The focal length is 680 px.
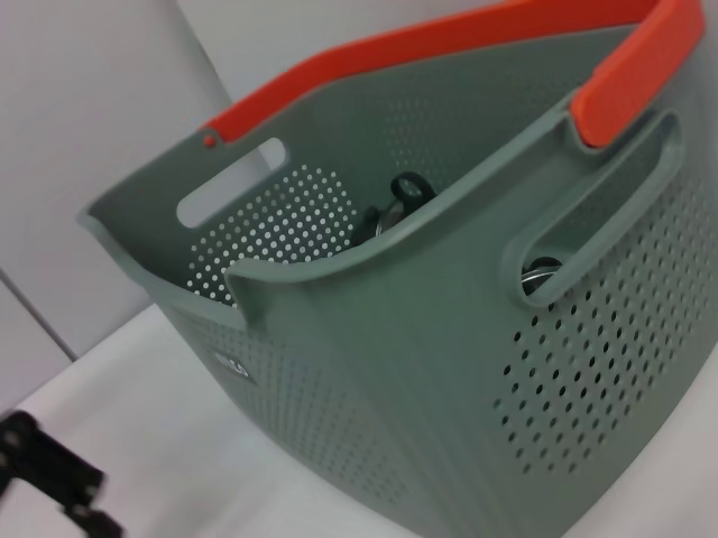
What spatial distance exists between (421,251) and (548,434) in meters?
0.116

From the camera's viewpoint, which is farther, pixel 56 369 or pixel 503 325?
pixel 56 369

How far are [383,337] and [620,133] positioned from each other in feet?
0.401

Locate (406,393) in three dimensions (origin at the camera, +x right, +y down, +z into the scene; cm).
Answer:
(1.5, 4.6, 25.5)

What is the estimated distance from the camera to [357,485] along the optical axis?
1.197 feet

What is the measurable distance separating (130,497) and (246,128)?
301 mm

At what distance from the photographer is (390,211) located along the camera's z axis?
0.530m

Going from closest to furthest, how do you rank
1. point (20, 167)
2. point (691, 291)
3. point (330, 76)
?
1. point (691, 291)
2. point (330, 76)
3. point (20, 167)

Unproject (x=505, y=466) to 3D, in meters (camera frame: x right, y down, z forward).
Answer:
(0.058, 0.081, 0.284)

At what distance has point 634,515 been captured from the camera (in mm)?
322

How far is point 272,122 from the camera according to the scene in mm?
560

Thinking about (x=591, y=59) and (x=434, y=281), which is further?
(x=591, y=59)

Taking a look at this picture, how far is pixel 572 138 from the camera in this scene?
24.6cm

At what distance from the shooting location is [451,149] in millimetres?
518

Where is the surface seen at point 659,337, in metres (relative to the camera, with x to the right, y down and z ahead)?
(0.138, 0.031, 0.324)

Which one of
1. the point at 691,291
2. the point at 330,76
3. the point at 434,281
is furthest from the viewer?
the point at 330,76

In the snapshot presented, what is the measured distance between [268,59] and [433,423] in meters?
0.558

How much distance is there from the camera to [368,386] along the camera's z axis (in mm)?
261

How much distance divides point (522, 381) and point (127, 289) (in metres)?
0.636

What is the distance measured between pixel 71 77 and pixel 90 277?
220mm

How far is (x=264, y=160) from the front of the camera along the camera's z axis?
33.80 inches

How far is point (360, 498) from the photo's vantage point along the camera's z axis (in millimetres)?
382

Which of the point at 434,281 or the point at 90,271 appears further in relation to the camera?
the point at 90,271
